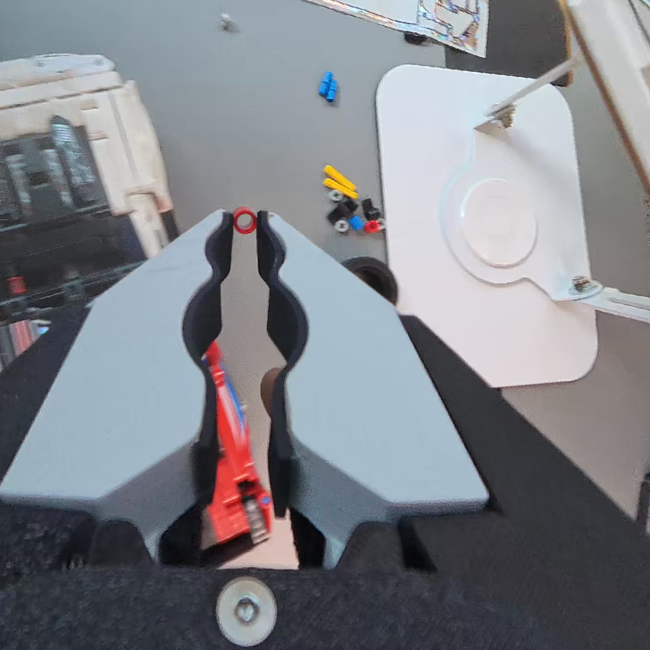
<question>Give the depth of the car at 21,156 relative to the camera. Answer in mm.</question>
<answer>It's 207 millimeters away.</answer>
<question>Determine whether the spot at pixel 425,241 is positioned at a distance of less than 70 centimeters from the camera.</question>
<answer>Yes.</answer>
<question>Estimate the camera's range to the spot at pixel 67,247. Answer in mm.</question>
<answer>I'd estimate 215 millimeters.</answer>
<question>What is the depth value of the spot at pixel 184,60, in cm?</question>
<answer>That's 28.4 centimeters.</answer>
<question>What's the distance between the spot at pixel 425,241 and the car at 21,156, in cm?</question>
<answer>It comes to 25.3 centimeters.</answer>
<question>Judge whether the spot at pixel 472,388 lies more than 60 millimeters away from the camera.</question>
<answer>Yes.</answer>
